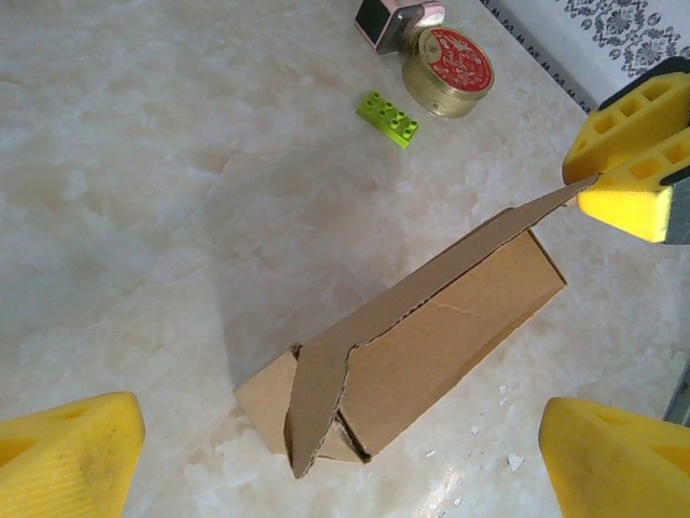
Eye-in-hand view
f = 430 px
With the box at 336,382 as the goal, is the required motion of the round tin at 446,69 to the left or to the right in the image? left
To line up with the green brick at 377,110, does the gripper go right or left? right
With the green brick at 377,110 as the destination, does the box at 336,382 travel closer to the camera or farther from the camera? farther
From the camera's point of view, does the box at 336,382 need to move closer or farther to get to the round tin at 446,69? farther
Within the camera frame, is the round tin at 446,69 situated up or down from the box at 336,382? up
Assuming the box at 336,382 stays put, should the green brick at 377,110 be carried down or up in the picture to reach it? down
